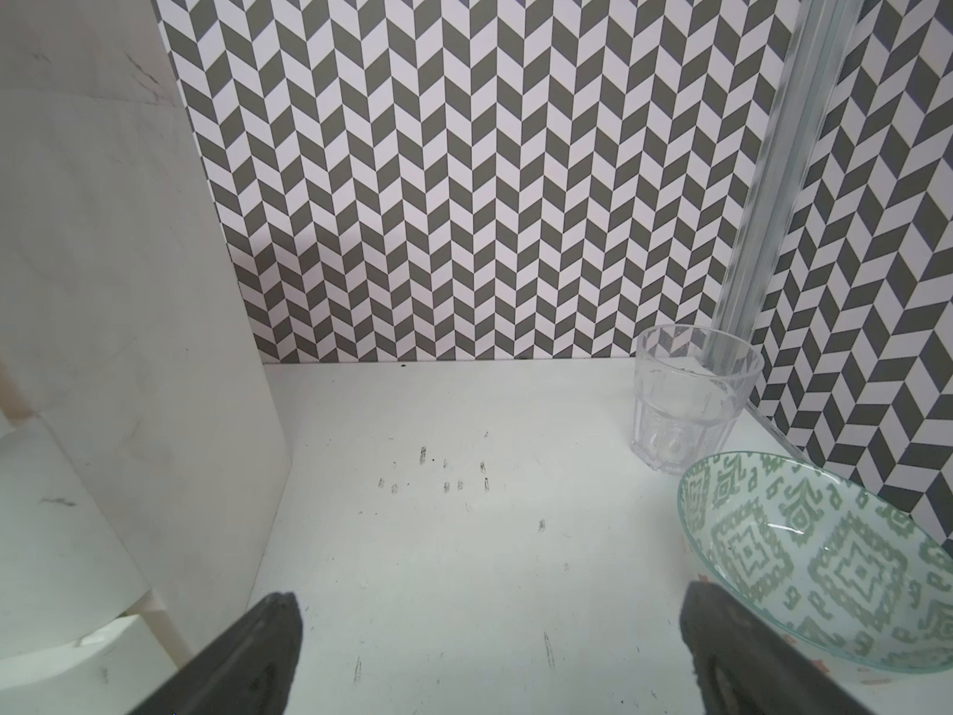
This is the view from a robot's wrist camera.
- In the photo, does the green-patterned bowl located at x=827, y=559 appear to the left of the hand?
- No
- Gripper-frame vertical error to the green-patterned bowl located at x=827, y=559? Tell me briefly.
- It's 99 millimeters down in the gripper's frame.
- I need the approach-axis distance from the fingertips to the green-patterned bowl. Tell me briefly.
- Something like 94 millimeters.
